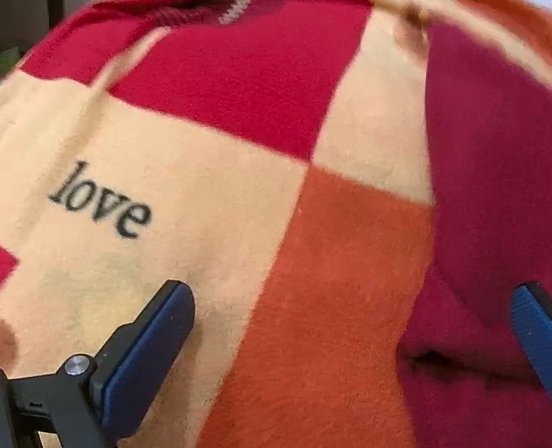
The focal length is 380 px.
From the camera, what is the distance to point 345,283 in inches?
5.42

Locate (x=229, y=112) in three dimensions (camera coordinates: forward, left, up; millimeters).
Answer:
(175, 24, 53)

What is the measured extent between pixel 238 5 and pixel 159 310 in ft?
0.99

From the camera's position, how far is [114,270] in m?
0.13

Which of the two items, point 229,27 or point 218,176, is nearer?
point 218,176

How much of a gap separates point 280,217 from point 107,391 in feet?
0.32

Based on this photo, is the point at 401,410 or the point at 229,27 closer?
the point at 401,410

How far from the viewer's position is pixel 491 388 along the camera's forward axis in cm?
10.6

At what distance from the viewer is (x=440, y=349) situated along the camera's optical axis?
0.11 m

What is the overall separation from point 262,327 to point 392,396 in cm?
5.1

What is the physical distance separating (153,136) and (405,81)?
0.14 meters

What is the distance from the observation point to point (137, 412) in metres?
0.08

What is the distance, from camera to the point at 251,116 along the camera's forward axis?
0.17 meters

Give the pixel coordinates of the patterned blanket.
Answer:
(210, 166)

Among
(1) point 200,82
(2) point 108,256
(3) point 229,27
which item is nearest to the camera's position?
(2) point 108,256

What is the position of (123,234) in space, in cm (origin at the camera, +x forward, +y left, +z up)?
(13.9, 6.0, -0.6)

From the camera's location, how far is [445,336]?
4.46 inches

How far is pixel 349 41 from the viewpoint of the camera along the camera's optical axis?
8.55 inches
